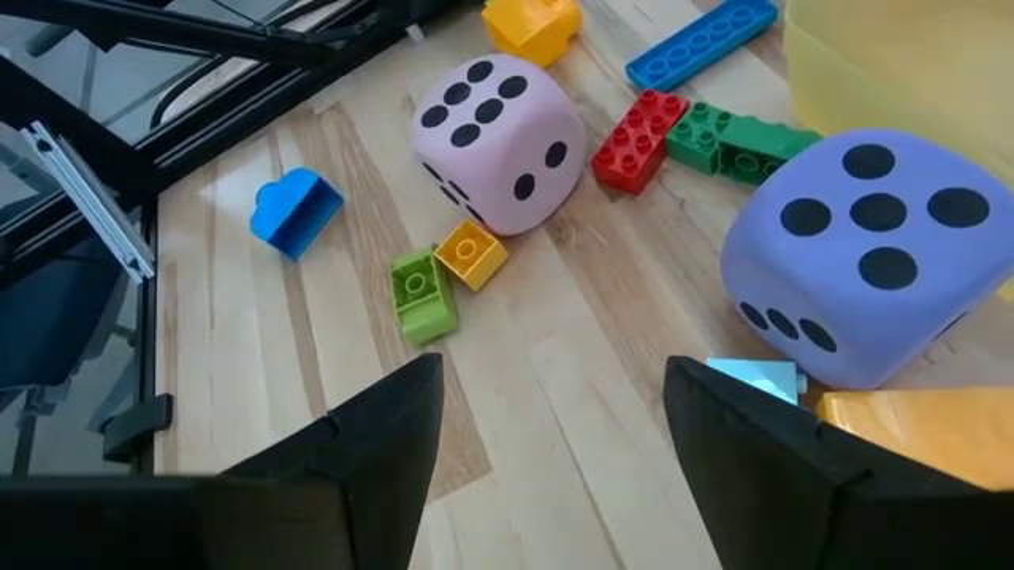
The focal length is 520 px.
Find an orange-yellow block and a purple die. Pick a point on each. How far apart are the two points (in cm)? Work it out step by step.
Orange-yellow block: pixel (533, 26), depth: about 37.9 cm
Purple die: pixel (867, 250), depth: about 18.2 cm
Offset in the image plane: about 21.1 cm
Depth offset = 37.9 - 18.2 = 19.7 cm
Total distance = sqrt(offset in the image plane^2 + depth offset^2) = sqrt(21.1^2 + 19.7^2) = 28.9 cm
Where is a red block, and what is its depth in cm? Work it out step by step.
Position in the image: (628, 159)
Edges: (609, 186), (673, 96)
Span in pixels = sqrt((673 - 609)^2 + (186 - 96)^2) = 110 px
Actual span: about 6.9 cm
Depth = focal length * actual span / span in pixels = 520 * 6.9 / 110 = 32.6 cm
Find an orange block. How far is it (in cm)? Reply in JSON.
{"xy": [945, 428], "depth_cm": 19.1}
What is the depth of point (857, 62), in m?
0.300
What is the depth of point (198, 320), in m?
0.409
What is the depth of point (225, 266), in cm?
42.7
